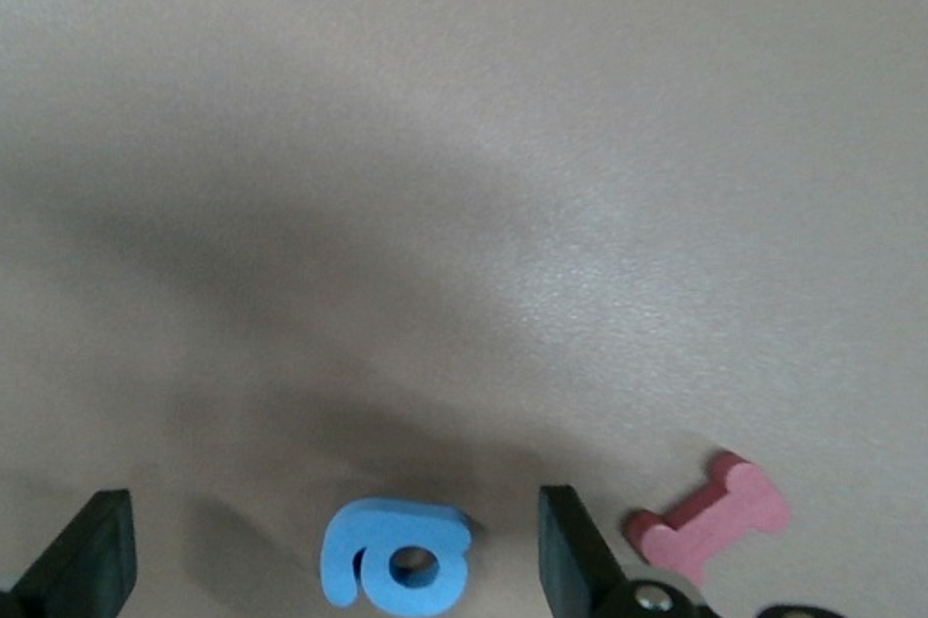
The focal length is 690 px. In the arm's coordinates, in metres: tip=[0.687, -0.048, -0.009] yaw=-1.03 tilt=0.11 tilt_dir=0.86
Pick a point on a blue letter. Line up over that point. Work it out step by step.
Blue letter: at (397, 558)
Going straight down, the gripper lands at: (337, 498)
Gap right in the image: about 0.014 m
Gap up in the image: about -0.013 m
Image right, in the arm's axes = (cos(yaw), sin(yaw)) = (cos(-1.03), sin(-1.03)) = (0.515, -0.857)
Image up, in the arm's axes = (-sin(yaw), cos(yaw)) = (0.857, 0.515)
Move = gap right * image right + gap up * image up = 0.014 * (0.515, -0.857) + (-0.013) * (0.857, 0.515) = (-0.004, -0.019) m
New position = tip + move = (0.687, -0.048) + (-0.004, -0.019) = (0.683, -0.067) m
Length of the move = sqrt((-0.004)^2 + (-0.019)^2) = 0.019 m
Lined up before moving (within 0.02 m)? 0.019 < 0.02, so yes
